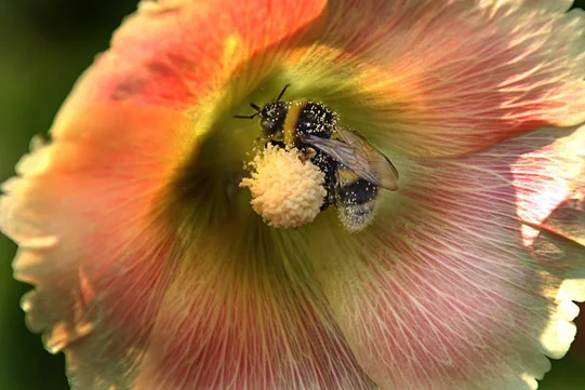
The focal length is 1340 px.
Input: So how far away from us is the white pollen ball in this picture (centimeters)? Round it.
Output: Approximately 15 cm
